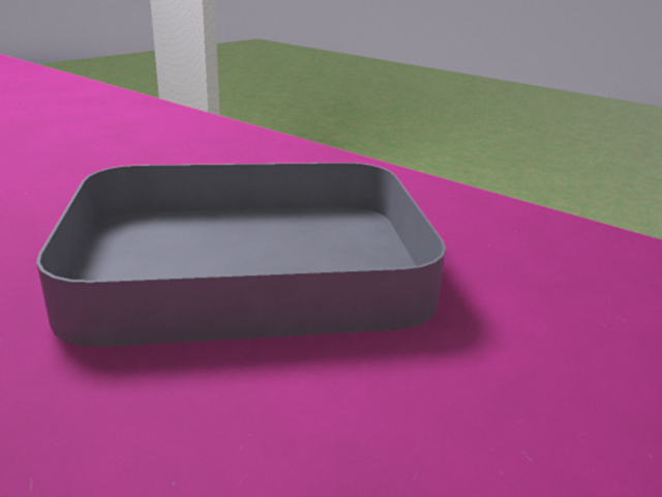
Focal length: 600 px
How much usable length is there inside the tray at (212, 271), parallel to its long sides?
23.5 cm
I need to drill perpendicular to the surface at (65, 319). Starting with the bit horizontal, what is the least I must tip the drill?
1 deg
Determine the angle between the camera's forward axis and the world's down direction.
63 deg
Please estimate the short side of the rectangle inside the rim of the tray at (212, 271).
18.2 cm
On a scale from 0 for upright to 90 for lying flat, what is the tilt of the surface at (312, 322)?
0 deg
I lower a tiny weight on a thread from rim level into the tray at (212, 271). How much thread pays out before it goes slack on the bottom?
4.0 cm
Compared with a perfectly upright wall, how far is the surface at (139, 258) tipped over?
90 deg
